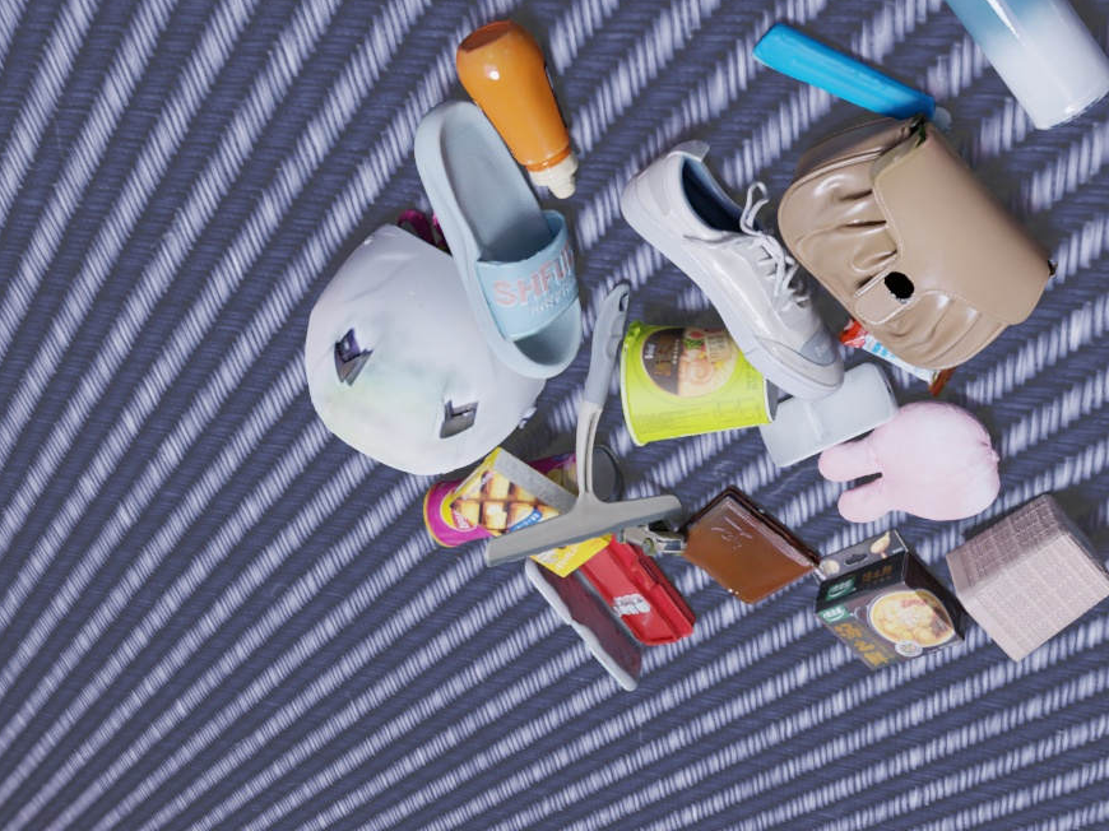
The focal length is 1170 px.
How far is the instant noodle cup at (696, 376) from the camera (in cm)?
102.2
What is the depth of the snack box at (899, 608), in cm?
116.2
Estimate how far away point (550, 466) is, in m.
1.160
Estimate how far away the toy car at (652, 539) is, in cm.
117.5
